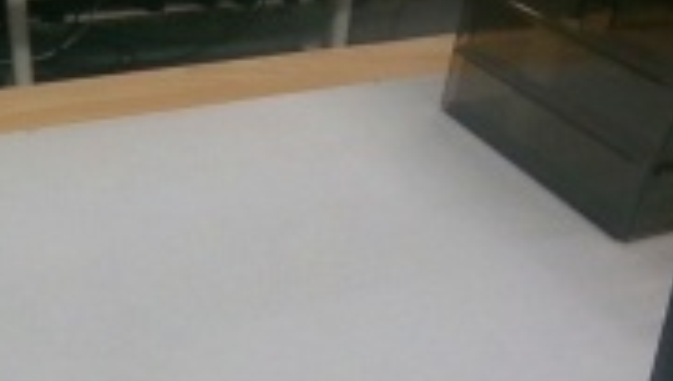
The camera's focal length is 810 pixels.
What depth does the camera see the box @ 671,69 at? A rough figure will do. About 334 mm.
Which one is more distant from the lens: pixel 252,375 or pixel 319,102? Pixel 319,102.
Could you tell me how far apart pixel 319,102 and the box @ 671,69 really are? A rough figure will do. About 177 mm.
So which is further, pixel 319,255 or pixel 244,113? Pixel 244,113.
